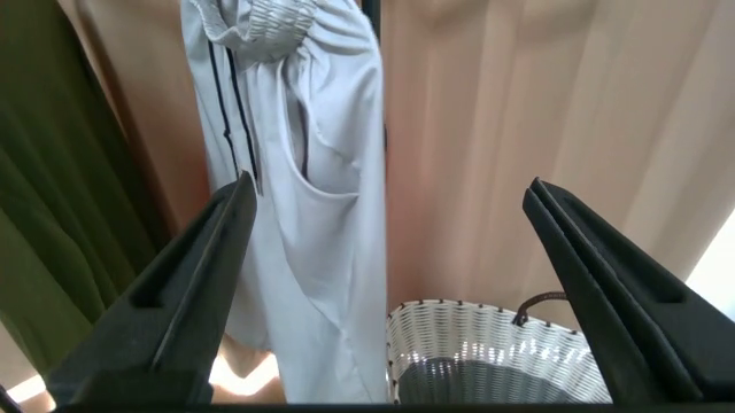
Next: the surface at x=457, y=309 or the surface at x=106, y=53, which is closer to the camera? Tell me briefly. Answer: Going with the surface at x=106, y=53.
I want to know how far the surface at x=442, y=322 is from the camera. [metres] Answer in a sentence. Answer: It's about 0.684 m away.
does the surface at x=196, y=170 sit closer to the lens than the surface at x=448, y=374 does Answer: Yes
Quick one: depth of the surface at x=496, y=339? [metres] Tell me briefly. Answer: Around 0.683 m.
The surface at x=183, y=125 — depth? [metres] Tell me briefly. Answer: 0.569 m, roughly.
How far apart are the surface at x=183, y=125 and the surface at x=496, y=339 in real space, point to point? [metres] Tell me briefly. Answer: 0.648 m
